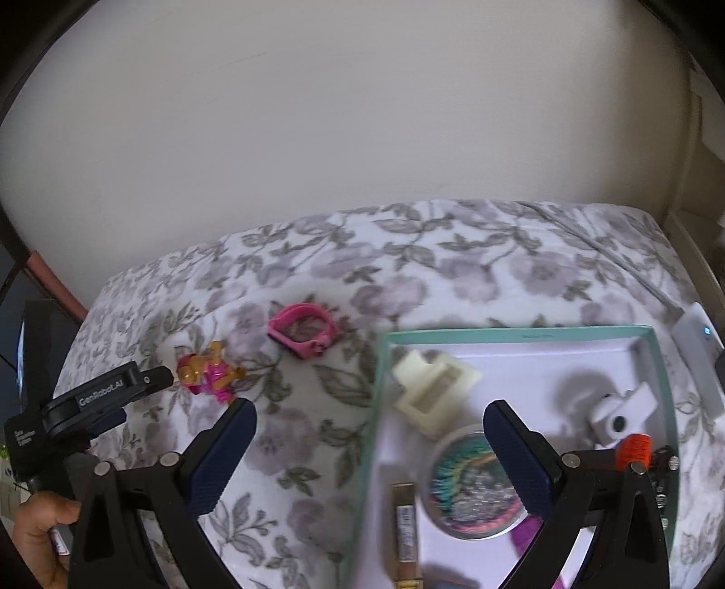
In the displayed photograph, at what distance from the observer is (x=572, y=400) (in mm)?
158

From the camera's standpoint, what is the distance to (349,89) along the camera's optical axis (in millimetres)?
240

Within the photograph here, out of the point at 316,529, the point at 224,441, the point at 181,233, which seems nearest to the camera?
the point at 224,441

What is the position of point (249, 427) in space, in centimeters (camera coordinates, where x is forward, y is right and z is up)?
(9.7, -4.6, -4.3)

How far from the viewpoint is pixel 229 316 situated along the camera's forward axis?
29.5 cm

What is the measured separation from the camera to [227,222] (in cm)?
41.5

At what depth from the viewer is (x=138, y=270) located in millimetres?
494

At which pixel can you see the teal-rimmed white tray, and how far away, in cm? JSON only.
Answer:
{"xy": [521, 334], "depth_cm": 17.7}

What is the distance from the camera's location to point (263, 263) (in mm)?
339

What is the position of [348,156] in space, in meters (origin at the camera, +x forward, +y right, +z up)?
(0.311, -0.024, 0.207)

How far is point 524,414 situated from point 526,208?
25.1cm

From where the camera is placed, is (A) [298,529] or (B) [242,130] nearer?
(A) [298,529]

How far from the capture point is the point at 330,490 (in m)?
0.170

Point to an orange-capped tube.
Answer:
(635, 447)

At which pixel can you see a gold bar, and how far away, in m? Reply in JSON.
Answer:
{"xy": [406, 525], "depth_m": 0.128}

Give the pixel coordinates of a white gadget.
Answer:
(621, 415)

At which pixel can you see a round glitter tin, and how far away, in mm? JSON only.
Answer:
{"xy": [476, 491], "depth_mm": 125}

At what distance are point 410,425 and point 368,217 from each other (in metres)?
0.254

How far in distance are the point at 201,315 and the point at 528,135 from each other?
47.3cm

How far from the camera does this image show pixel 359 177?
13.10 inches

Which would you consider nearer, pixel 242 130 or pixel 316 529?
pixel 316 529

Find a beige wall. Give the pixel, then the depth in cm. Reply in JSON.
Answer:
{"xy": [362, 136], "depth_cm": 28.8}

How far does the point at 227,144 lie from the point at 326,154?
0.498ft
